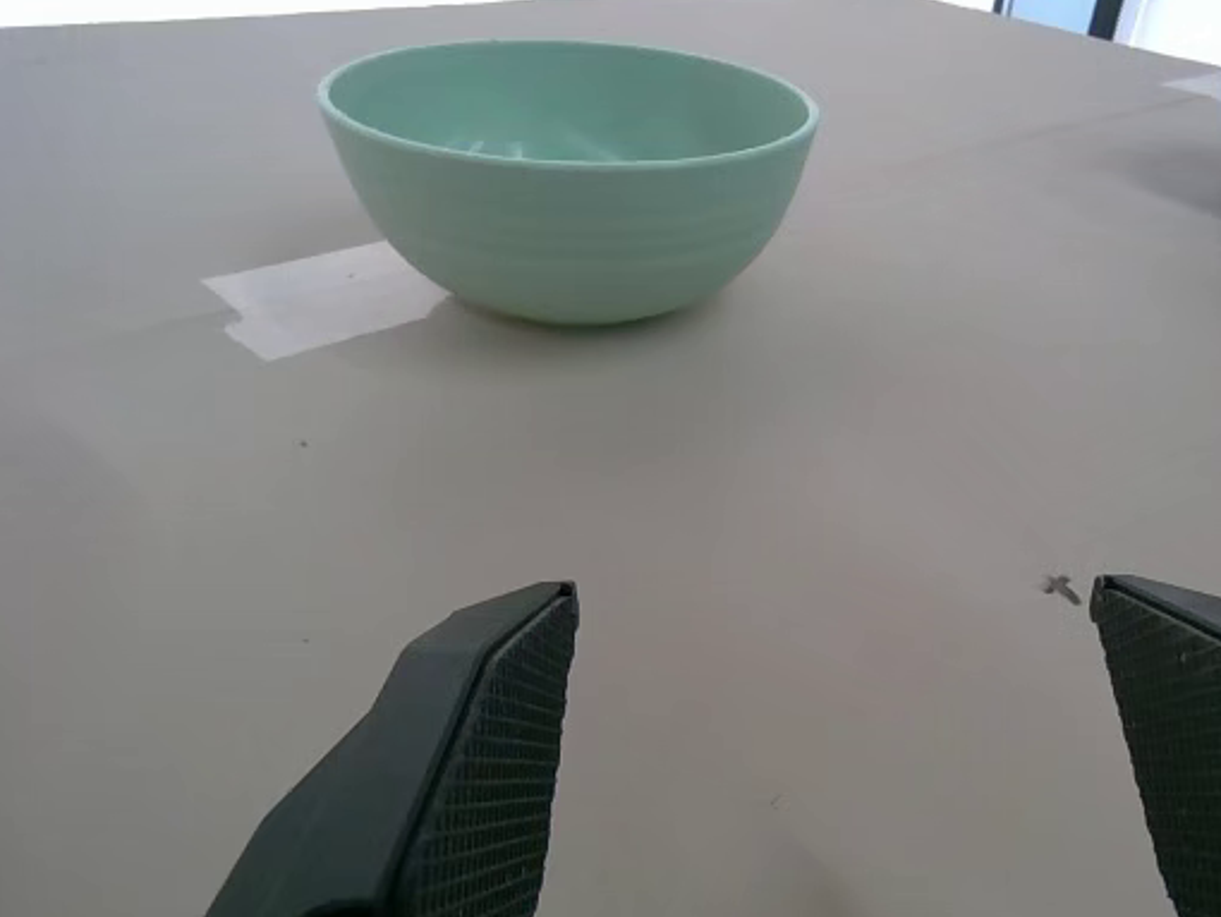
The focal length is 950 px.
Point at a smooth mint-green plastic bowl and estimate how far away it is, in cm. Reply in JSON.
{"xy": [633, 211], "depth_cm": 23.1}
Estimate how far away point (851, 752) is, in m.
0.162
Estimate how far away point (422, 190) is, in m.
0.231
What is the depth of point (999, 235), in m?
0.381
